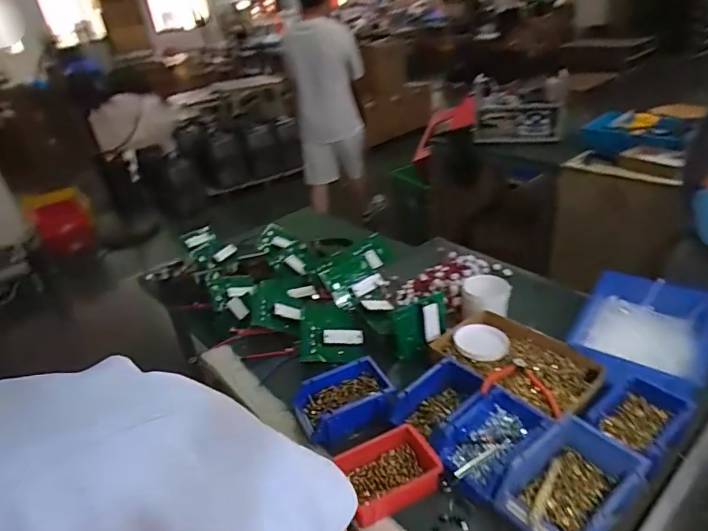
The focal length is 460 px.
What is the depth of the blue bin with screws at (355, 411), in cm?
82.0
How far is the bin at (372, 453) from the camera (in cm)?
71.0
